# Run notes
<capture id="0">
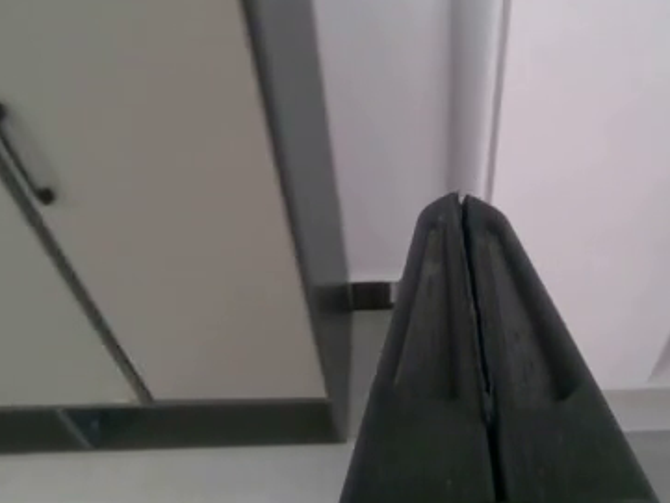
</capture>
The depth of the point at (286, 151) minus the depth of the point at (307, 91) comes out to -11.5cm.
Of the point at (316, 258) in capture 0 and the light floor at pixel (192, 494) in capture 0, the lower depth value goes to the point at (316, 258) in capture 0.
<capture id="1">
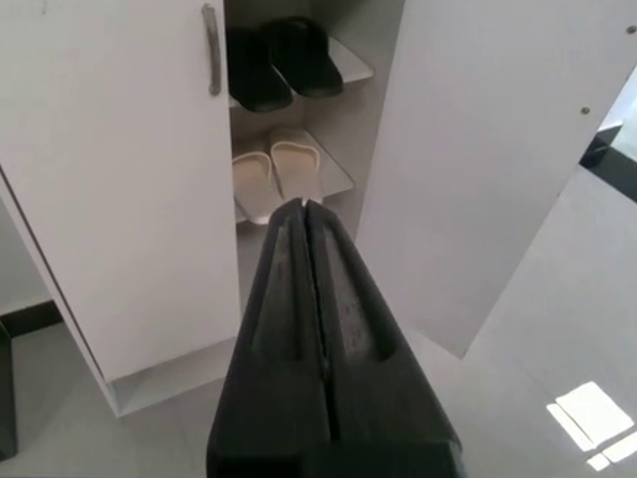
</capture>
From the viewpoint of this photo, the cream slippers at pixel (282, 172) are 81.7cm away.
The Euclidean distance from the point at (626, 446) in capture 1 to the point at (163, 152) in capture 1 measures 95.5cm.
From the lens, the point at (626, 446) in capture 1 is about 93.7cm away.
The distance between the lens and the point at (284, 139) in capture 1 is 87.6cm.
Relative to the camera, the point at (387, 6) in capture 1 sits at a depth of 61.4cm.
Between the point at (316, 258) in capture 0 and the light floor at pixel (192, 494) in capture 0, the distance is 47.4cm.
